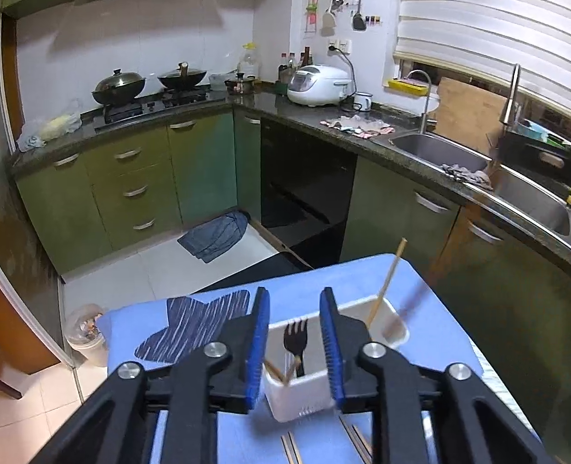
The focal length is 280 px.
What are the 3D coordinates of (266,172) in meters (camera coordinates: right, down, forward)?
(-0.101, -0.311, 1.465)

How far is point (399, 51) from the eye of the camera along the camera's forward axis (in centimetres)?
120.4

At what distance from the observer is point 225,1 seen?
1510mm

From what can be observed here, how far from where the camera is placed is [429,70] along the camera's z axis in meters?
1.145

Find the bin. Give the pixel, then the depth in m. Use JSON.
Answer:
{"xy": [297, 399], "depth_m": 0.249}

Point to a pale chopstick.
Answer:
[390,276]

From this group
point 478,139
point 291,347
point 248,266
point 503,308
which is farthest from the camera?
point 248,266

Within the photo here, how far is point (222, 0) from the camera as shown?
1.493 meters

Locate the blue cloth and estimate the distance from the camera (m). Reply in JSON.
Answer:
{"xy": [439, 330], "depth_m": 0.421}

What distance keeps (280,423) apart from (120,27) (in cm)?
205.2

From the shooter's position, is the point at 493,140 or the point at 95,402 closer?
the point at 95,402

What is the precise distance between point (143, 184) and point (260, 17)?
147.8 centimetres

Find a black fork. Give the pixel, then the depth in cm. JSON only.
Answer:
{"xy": [295, 340], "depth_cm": 27.9}

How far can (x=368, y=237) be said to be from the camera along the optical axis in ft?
3.459

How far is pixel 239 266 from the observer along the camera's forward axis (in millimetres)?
1578

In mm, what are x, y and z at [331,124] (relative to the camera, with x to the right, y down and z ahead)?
(181, -424, 1055)

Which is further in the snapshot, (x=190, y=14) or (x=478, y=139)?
(x=190, y=14)

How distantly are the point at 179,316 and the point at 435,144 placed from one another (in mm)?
1072

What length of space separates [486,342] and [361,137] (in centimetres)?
85.9

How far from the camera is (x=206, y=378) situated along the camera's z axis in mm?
69

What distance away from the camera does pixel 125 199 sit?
1.367m
